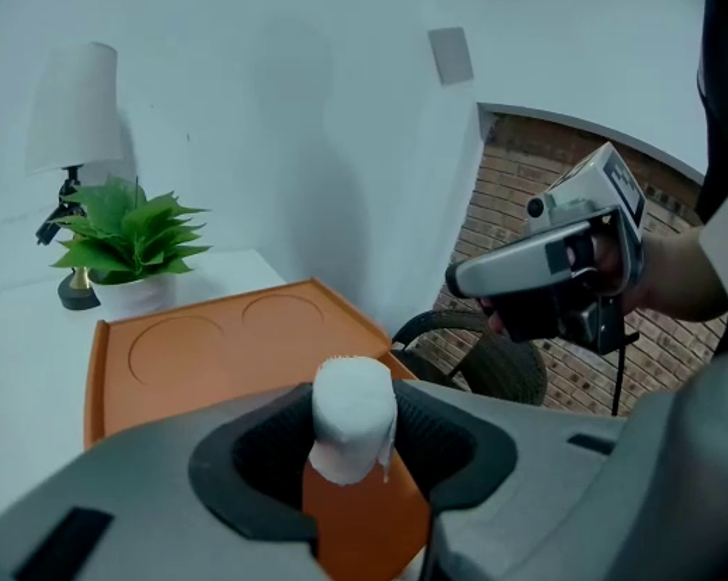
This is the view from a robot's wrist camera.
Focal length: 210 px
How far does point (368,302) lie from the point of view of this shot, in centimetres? around 100.5 centimetres
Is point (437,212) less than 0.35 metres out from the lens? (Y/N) N
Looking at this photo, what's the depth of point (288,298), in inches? around 9.2 inches
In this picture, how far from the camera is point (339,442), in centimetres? around 7.8 centimetres
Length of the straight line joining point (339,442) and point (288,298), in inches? around 7.2 inches
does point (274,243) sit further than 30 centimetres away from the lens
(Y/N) Y
